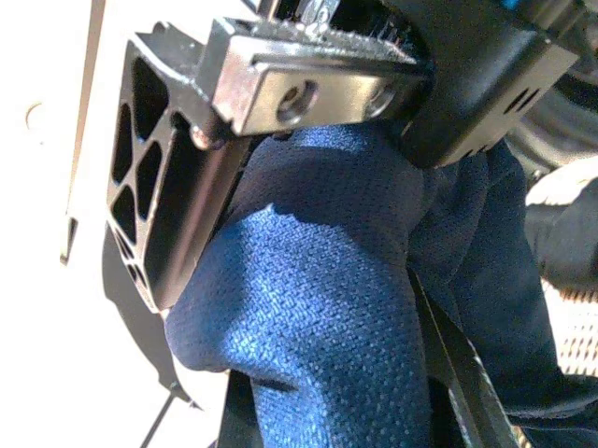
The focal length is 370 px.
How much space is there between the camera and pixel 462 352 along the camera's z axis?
3.10 inches

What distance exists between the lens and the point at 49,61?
0.384 meters

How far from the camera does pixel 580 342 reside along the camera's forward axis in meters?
0.263

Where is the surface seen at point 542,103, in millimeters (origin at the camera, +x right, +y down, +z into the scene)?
(197, -100, 290)

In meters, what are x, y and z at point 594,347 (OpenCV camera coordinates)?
(0.214, 0.086, 0.259)

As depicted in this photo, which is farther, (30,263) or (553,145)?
(30,263)

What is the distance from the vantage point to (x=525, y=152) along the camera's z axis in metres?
0.326

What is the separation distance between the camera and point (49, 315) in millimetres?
1383

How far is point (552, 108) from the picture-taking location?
29.2 cm

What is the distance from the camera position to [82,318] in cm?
144.4

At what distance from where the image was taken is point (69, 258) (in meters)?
1.241

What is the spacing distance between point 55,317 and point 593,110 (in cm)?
166.0

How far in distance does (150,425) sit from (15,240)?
35.61 inches

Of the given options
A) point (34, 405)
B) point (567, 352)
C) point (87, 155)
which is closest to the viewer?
point (567, 352)

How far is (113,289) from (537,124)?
41.3 cm

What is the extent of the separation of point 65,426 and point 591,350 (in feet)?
5.375

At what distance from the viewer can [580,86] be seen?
0.288 meters

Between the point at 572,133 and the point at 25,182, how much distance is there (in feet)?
5.601

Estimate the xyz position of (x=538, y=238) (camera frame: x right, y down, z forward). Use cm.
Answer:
(20.1, 0.9, 30.1)

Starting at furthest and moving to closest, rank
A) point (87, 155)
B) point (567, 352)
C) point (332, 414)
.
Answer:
point (87, 155)
point (567, 352)
point (332, 414)

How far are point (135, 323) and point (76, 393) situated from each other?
1.311 metres

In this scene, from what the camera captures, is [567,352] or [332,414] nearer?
[332,414]
